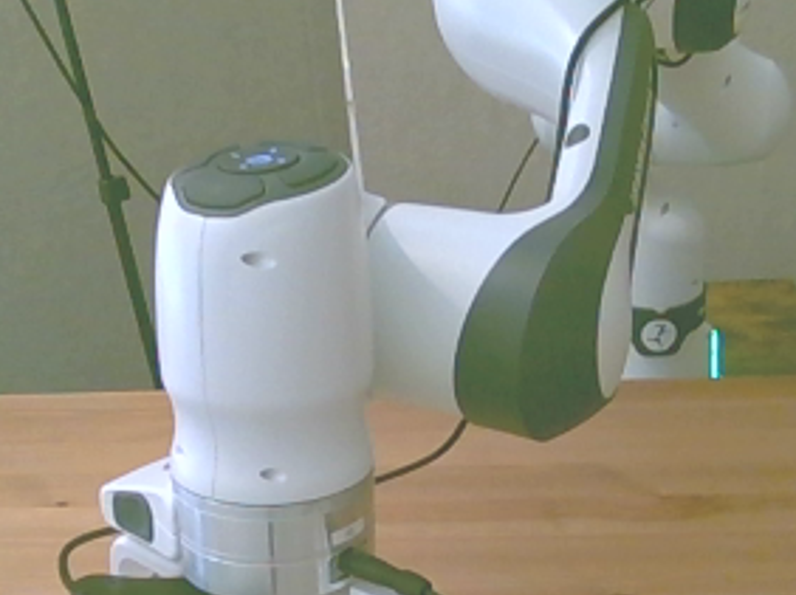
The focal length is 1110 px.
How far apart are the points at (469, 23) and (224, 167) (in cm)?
23.1
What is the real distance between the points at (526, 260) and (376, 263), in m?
0.068
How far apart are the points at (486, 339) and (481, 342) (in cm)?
0.3
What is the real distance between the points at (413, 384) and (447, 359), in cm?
2.6
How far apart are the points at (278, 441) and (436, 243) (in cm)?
11.4
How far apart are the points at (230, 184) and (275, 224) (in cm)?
2.4
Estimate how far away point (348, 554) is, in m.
0.473
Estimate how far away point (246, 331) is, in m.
0.414
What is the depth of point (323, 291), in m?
0.420
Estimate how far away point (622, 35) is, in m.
0.551
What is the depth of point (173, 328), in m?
0.425
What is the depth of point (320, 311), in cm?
42.1
